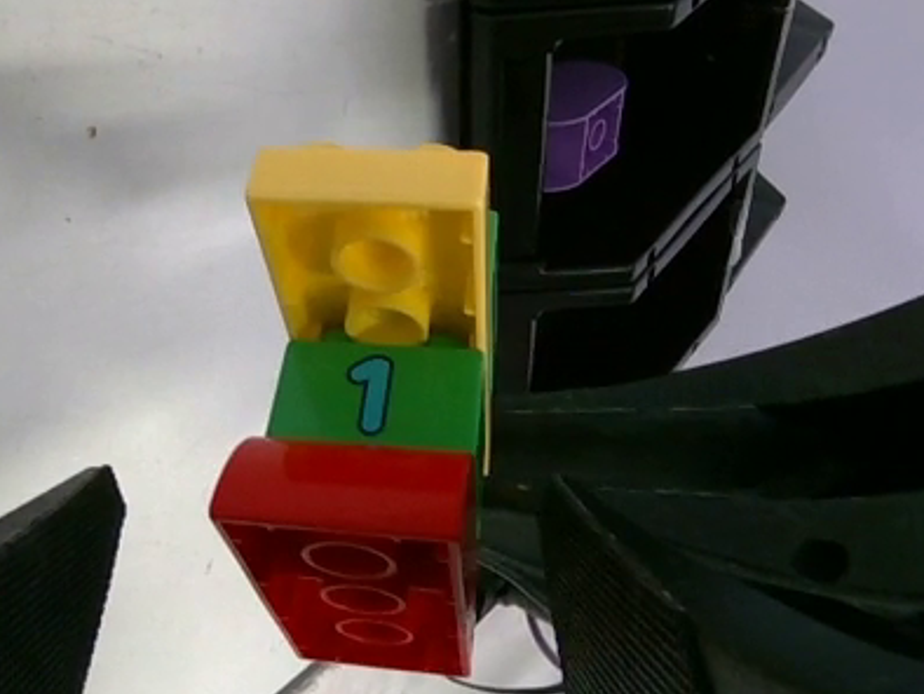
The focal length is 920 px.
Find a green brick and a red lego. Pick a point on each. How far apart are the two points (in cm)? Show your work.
Green brick: pixel (345, 392), depth ≈ 13.8 cm
Red lego: pixel (355, 535), depth ≈ 12.7 cm
Difference in the image plane ≈ 2.0 cm
Depth difference = 13.8 - 12.7 = 1.1 cm
Distance = sqrt(difference in the image plane^2 + depth difference^2) = sqrt(2.0^2 + 1.1^2) = 2.3 cm
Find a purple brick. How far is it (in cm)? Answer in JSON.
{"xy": [585, 113], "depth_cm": 36.6}
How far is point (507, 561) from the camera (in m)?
0.188
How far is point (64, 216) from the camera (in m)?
0.232
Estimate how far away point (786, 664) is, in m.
0.074
